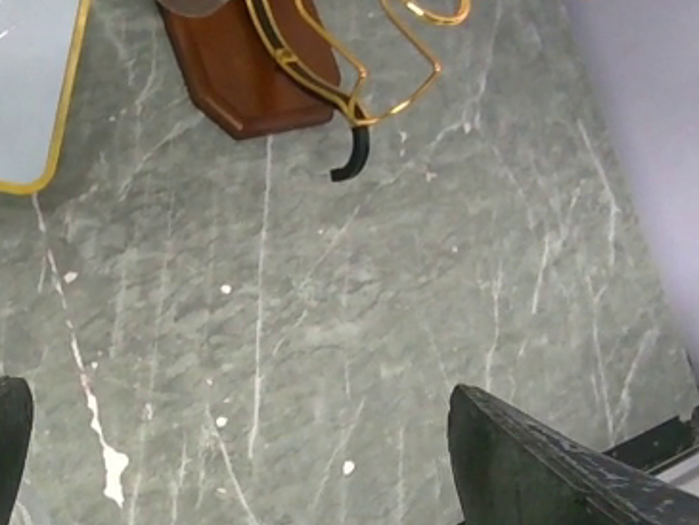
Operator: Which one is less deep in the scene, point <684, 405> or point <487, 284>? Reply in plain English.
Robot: Point <487, 284> is nearer.
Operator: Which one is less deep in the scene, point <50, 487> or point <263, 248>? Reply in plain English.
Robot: Point <50, 487> is nearer.
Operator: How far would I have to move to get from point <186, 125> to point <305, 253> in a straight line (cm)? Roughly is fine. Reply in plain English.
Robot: Approximately 13 centimetres.
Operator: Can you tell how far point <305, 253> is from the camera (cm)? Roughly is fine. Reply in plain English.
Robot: 58 centimetres, roughly.
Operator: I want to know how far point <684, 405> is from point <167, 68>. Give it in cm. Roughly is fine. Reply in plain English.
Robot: They're about 60 centimetres apart.
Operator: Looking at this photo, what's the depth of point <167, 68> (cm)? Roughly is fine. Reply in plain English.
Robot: Approximately 56 centimetres.
